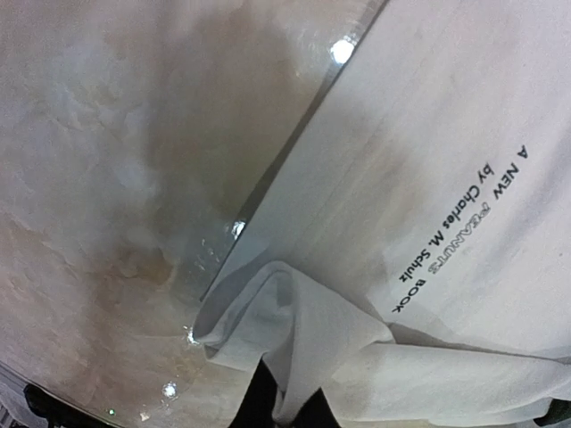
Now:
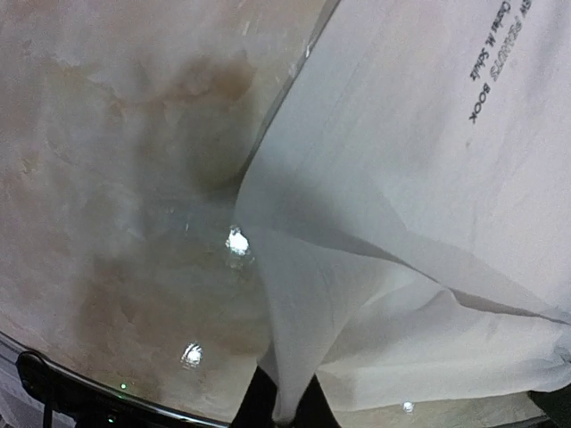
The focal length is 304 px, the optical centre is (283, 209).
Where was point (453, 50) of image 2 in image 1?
[382, 256]
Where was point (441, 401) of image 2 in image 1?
out of view
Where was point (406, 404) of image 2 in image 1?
out of view
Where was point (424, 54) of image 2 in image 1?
[343, 264]
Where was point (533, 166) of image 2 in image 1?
[468, 333]
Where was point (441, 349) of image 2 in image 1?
out of view
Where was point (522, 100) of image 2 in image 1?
[465, 286]
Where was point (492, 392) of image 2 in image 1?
out of view
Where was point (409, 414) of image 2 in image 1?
out of view
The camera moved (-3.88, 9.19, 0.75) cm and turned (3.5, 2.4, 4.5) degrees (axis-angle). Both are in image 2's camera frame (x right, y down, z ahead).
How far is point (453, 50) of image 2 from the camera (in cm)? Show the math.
In image 1: (382, 256)
Lens distortion: too large to triangulate
Estimated depth ≈ 10.6 cm
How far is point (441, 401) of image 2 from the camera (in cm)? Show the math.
In image 1: out of view, so can't triangulate
Estimated depth ≈ 21.4 cm
